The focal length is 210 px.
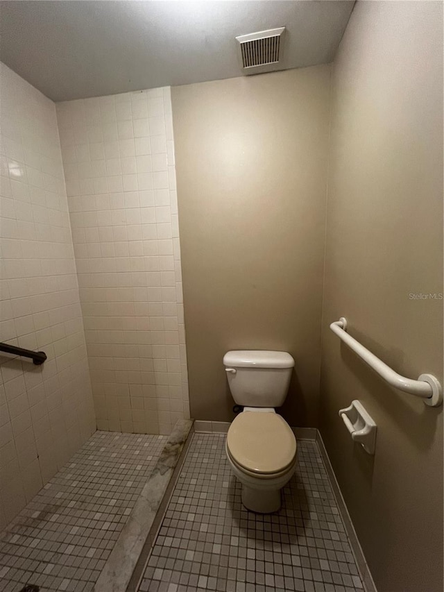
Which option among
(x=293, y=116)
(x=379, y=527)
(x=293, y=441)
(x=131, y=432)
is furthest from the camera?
(x=131, y=432)

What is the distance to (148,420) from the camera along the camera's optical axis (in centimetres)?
165

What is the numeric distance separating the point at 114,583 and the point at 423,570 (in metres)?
1.01

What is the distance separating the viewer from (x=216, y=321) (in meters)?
1.48

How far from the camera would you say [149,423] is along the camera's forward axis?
165 cm

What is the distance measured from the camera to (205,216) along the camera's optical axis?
4.53 ft

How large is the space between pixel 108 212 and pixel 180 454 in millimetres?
1635

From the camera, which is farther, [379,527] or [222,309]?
[222,309]

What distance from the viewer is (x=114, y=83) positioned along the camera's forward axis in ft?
4.15

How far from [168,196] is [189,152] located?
0.96 ft

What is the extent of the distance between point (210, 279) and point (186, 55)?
1.18m

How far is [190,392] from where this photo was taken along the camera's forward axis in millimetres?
1595

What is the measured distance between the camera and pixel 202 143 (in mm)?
1317

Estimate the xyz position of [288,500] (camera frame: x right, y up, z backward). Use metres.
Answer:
(0.35, -1.09, -1.14)

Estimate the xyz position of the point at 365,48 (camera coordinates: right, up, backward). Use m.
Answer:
(0.56, 0.95, -0.83)

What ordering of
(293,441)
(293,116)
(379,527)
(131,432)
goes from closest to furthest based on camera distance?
(379,527) → (293,441) → (293,116) → (131,432)

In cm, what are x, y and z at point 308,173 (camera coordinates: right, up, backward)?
(51, 73, -128)

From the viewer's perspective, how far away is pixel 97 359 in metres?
1.62

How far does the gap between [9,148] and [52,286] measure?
76cm

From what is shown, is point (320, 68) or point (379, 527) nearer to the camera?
point (379, 527)

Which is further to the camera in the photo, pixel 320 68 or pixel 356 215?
pixel 320 68

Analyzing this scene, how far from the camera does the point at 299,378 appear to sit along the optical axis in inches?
58.0

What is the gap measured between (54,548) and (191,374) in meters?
1.00
